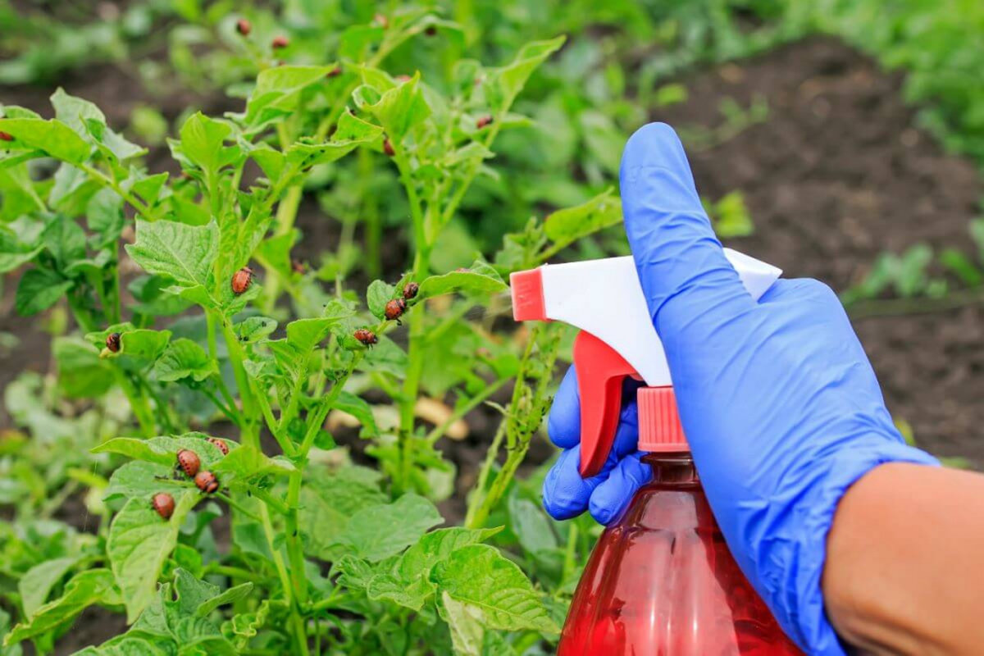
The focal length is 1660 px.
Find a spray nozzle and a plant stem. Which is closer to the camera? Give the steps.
Spray nozzle: at (614, 343), depth: about 70.7 cm
Plant stem: at (517, 422), depth: about 78.9 cm
Compare the depths: 70.7 < 78.9
Closer to the camera: spray nozzle
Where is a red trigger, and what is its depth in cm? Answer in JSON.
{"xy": [597, 398], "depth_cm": 71.2}
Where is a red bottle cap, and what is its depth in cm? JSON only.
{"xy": [659, 421], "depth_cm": 69.8}
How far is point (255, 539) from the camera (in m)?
0.806
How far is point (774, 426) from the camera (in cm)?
67.2
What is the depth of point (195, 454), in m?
0.657
